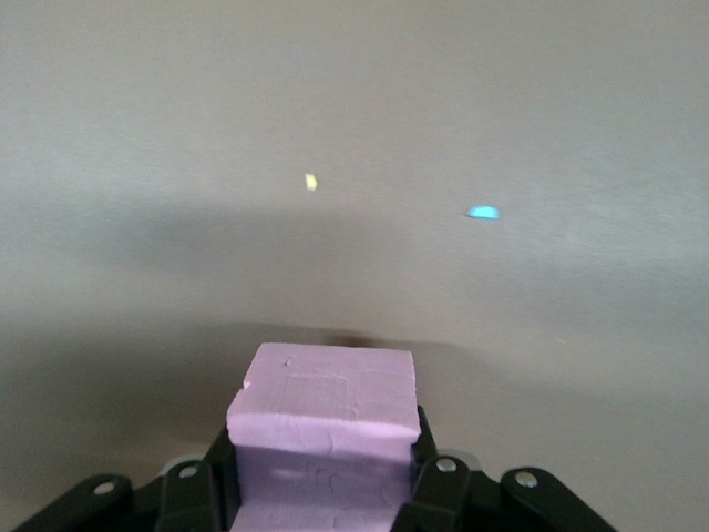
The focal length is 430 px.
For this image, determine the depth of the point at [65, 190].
22.9 cm
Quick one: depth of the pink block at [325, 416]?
12.3 cm
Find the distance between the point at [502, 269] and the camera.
21.4 cm
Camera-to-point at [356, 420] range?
12.2 cm
